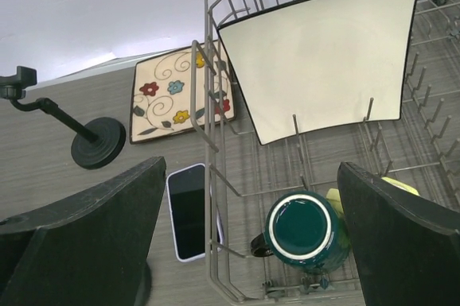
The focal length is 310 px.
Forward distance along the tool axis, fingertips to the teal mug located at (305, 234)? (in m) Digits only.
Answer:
0.046
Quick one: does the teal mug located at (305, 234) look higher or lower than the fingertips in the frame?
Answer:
lower
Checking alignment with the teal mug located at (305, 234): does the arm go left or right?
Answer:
right
